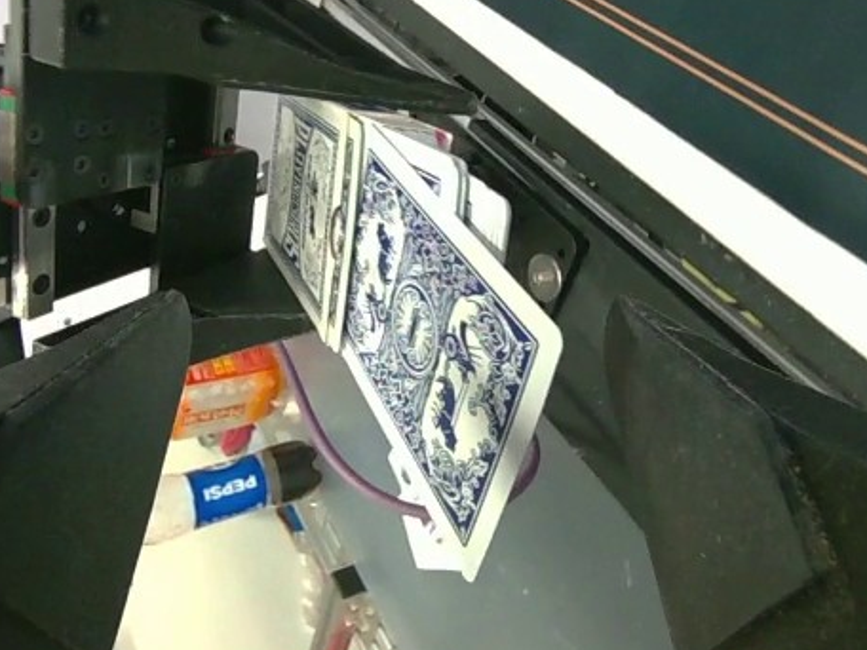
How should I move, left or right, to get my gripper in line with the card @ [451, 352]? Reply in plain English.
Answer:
Horizontally, the card @ [451, 352] is offset from the gripper to the right.
